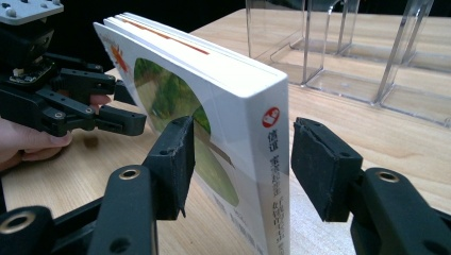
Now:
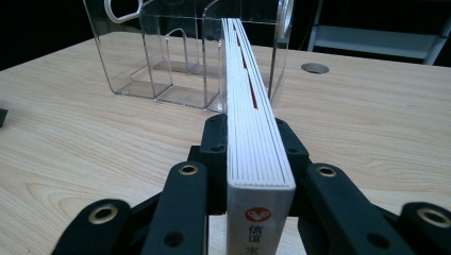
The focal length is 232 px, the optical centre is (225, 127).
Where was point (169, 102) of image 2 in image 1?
[320, 90]
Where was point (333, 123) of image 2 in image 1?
out of view
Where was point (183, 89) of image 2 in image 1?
[336, 75]
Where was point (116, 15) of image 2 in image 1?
out of view
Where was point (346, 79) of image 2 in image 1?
out of view
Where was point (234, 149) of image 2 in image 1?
moved
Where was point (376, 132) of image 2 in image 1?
out of view
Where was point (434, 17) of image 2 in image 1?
out of view
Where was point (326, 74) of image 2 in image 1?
out of view
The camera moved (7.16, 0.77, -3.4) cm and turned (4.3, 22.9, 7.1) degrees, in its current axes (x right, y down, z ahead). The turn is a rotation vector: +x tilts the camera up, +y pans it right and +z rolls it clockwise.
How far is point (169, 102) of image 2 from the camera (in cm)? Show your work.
Match in image 1: (320, 90)
Lens distortion: small
Corrected for the turn = (320, 90) rotated by (-4.3, -22.9, -7.1) degrees = (218, 105)
Disparity in x = 218 - 169 = 49 px
Pixels from centre = 218 - 225 = -7 px
Depth = (focal length * move right - pixels from centre * move ahead) / disparity = (232 * 7.16 - (-7) * (-3.4)) / 49 = (1661.12 - 23.8) / 49 = 1637.32 / 49 = 33.4 cm
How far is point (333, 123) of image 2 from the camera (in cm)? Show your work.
Match in image 1: out of view, so can't triangulate
Depth by eye ≈ 28.4 cm
